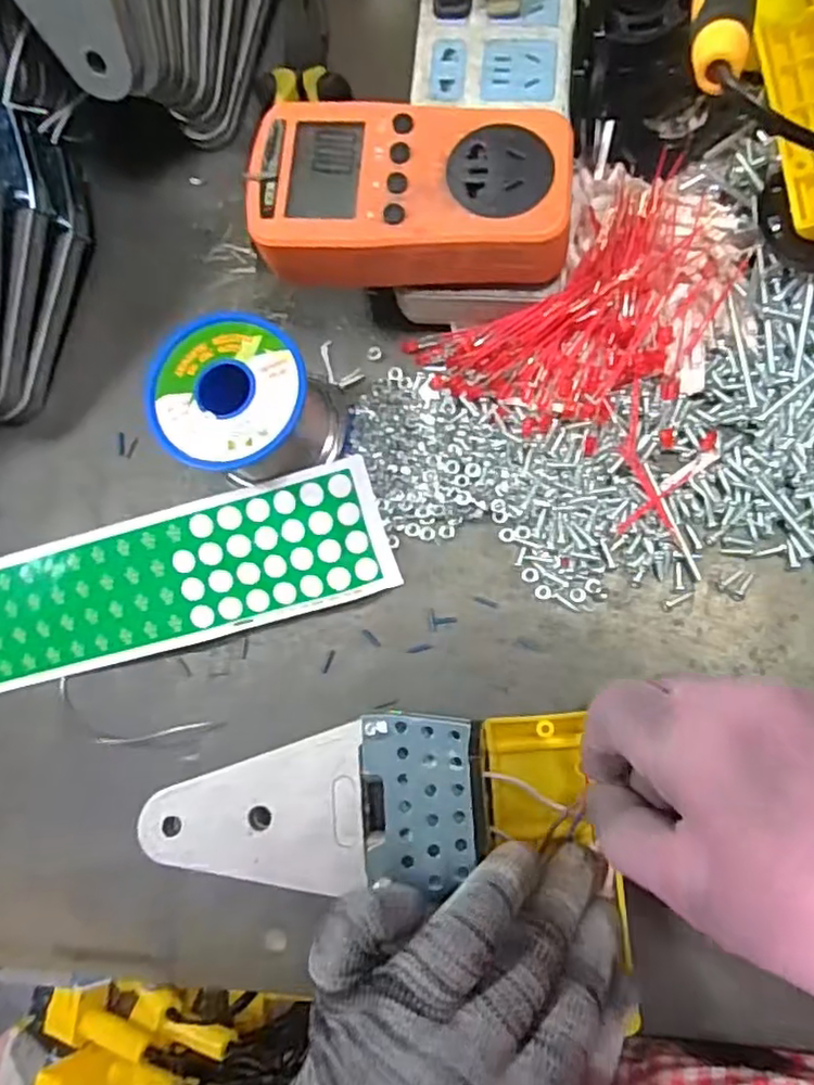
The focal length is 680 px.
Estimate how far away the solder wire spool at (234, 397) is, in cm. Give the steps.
Opposite edges: (145, 408), (346, 408)
Real size ≈ 9.1 cm
Size in pixels = 346 - 145 = 201 px
Distance from the camera = focal length · real size / size in pixels = 680 · 9.1 / 201 = 30.8 cm
